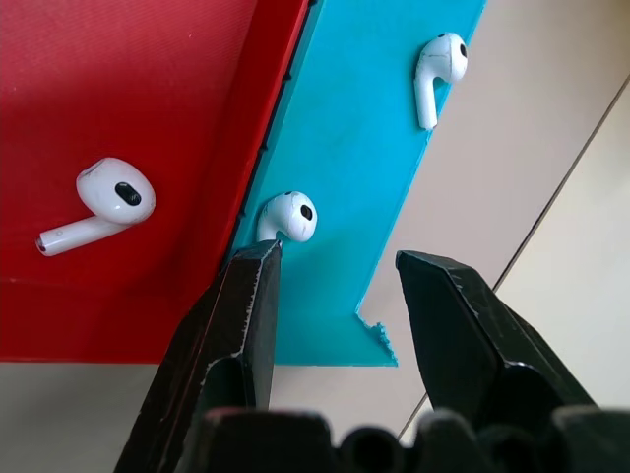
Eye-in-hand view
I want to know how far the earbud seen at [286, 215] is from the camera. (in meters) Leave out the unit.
0.111

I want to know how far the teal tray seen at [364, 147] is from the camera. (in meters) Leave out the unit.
0.130

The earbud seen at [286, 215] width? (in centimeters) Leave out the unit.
1.7

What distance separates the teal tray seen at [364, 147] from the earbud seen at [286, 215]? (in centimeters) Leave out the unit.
3.9

